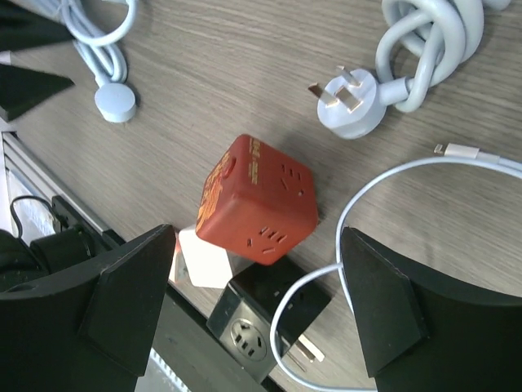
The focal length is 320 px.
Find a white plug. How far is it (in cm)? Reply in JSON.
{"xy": [354, 101], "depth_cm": 16.9}
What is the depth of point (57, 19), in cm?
32.3
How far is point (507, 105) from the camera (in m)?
0.153
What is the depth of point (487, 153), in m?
0.162
